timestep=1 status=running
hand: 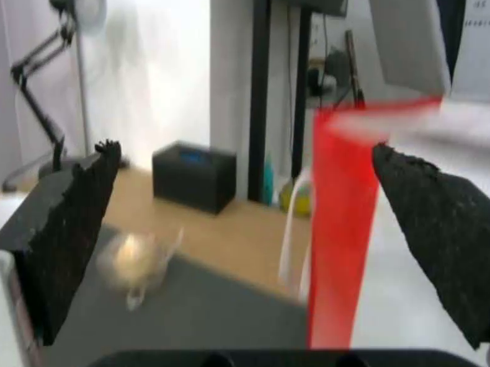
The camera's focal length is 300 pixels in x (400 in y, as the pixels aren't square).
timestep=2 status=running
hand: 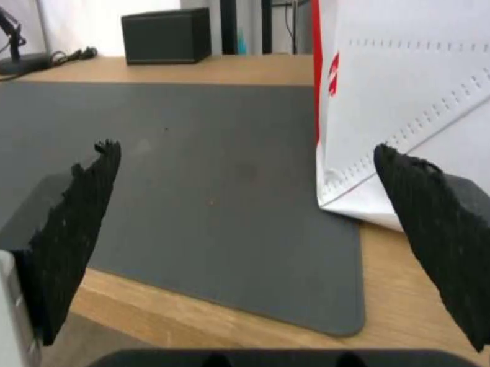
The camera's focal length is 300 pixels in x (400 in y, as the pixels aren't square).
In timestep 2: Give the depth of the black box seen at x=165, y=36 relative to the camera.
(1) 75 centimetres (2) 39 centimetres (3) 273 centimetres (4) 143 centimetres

1

